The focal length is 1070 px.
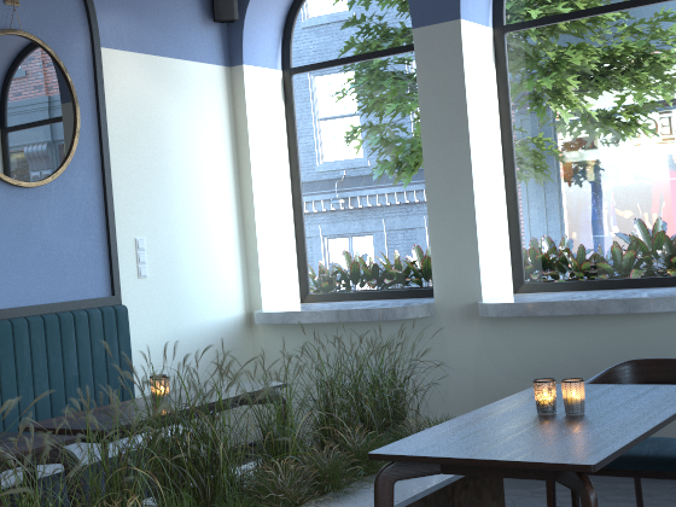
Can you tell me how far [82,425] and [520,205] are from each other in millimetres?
3526

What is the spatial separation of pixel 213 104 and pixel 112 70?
0.97 metres

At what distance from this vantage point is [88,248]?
19.9 ft

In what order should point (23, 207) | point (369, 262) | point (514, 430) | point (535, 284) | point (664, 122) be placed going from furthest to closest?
point (369, 262) > point (535, 284) > point (664, 122) > point (23, 207) > point (514, 430)

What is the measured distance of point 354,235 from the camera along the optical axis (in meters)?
7.48

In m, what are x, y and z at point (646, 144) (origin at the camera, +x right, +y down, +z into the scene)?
(1.79, -0.64, 6.43)

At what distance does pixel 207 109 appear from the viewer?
7093 millimetres

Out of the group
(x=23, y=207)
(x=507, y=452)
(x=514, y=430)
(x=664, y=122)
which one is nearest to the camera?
(x=507, y=452)

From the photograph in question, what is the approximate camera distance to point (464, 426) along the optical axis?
3.64 meters

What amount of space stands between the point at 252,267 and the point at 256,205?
42 centimetres

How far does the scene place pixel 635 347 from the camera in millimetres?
6014

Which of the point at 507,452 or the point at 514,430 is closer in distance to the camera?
the point at 507,452

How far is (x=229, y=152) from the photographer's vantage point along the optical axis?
23.9 feet

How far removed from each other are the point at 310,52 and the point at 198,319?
2.10m

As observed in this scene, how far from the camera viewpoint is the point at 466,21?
6.52 meters

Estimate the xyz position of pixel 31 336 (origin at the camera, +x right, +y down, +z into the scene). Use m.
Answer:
(-1.62, 0.44, 5.56)

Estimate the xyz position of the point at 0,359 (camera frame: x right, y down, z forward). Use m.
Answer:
(-1.73, 0.54, 5.37)

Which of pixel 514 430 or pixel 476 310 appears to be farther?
pixel 476 310

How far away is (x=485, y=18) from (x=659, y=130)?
126cm

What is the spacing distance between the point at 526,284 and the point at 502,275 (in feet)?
0.62

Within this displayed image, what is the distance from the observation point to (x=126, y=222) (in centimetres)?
635

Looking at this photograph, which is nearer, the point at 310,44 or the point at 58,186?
the point at 58,186

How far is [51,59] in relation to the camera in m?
5.89
